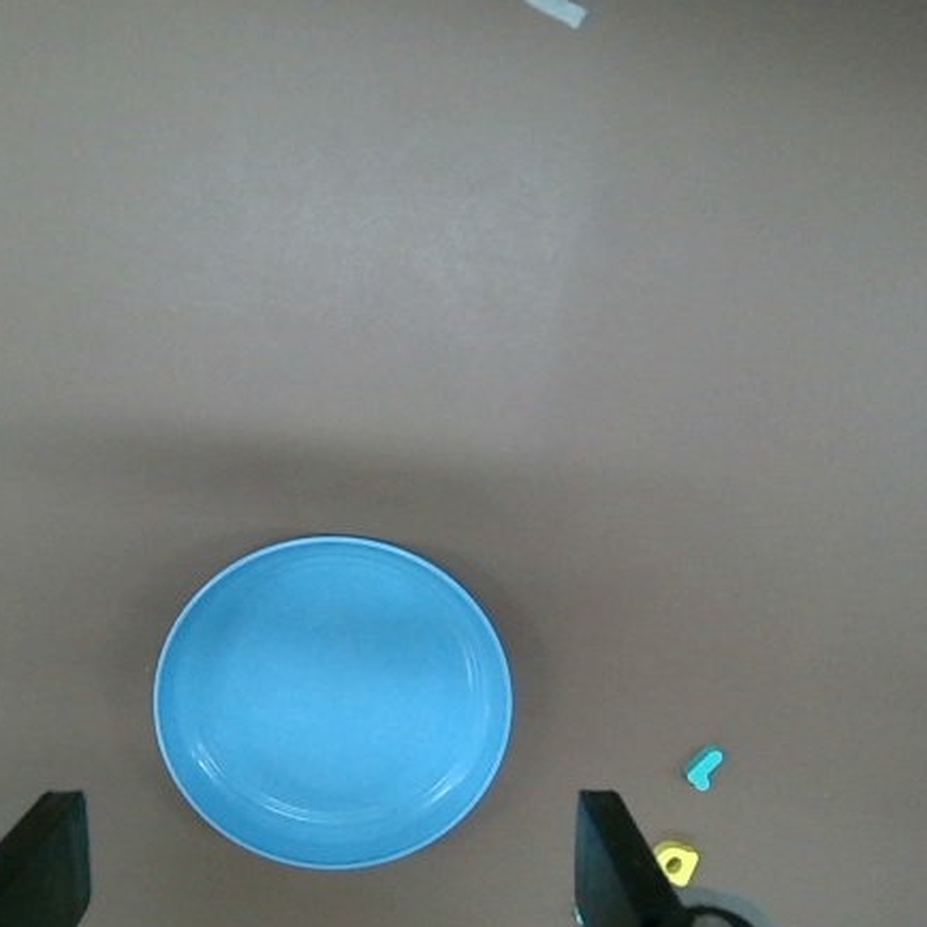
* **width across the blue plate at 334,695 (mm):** 198
